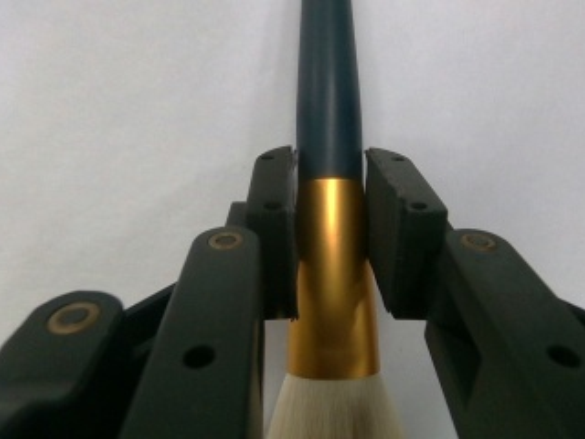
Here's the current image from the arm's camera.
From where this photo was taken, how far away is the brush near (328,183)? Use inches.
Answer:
about 3.7 inches
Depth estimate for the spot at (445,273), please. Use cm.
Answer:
about 7.5 centimeters
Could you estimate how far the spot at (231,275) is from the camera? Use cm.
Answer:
about 6.7 centimeters
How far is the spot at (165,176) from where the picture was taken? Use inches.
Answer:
about 4.7 inches
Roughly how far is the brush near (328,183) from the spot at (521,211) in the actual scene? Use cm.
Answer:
about 7.1 centimeters
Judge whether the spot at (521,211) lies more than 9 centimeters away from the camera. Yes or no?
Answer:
yes
